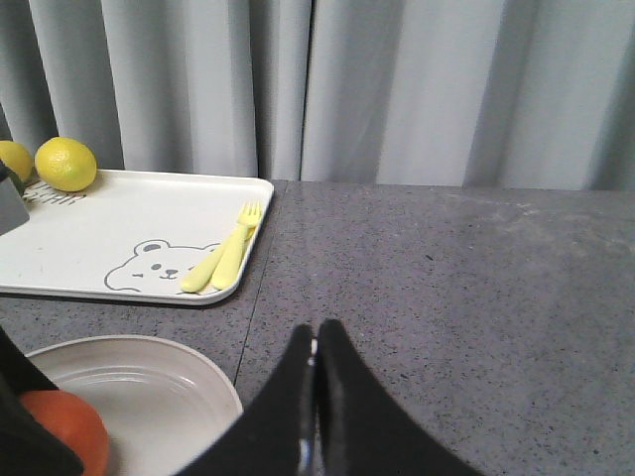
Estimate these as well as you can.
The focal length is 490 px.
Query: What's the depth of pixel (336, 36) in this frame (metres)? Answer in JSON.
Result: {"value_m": 0.59}
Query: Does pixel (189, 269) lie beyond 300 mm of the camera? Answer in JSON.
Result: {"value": true}
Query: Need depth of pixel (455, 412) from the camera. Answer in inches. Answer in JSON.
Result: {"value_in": 13}
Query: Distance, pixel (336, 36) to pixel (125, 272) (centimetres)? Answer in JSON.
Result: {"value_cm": 37}
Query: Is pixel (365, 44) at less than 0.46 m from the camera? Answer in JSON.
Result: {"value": false}
